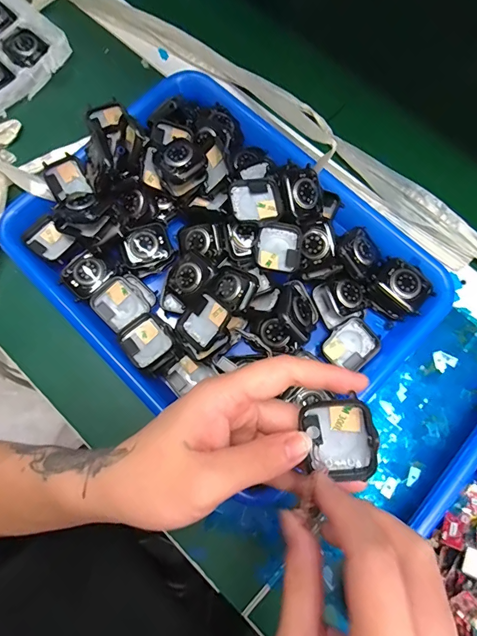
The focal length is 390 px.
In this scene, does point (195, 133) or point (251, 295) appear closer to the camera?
point (251, 295)

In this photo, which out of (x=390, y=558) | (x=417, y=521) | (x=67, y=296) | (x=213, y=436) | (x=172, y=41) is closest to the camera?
(x=390, y=558)

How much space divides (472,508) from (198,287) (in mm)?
259

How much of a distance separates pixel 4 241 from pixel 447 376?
0.399 metres

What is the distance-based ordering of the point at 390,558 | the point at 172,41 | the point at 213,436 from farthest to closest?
the point at 172,41 → the point at 213,436 → the point at 390,558

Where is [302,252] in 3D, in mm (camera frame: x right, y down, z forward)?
(53, -55, 328)

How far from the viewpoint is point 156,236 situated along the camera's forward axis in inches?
13.27

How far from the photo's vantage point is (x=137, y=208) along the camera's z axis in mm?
342

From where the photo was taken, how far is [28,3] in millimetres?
420

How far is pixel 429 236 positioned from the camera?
1.159ft

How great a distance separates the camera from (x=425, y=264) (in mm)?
326

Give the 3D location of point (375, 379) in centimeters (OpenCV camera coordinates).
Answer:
(10.7, 4.8, 30.6)

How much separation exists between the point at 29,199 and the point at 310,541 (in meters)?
0.345

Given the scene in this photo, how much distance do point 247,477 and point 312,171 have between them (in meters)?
0.251

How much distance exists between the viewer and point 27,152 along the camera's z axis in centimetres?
39.6

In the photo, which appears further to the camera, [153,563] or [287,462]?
[153,563]

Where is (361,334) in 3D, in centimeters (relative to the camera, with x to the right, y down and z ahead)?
(10.3, 1.4, 32.9)

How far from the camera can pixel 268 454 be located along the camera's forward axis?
0.649ft

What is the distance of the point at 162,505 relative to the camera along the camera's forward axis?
0.613 ft

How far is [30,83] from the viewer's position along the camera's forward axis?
1.285 feet

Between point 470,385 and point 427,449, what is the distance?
66 millimetres

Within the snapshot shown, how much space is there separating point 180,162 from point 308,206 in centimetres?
11.2

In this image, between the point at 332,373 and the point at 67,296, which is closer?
the point at 332,373
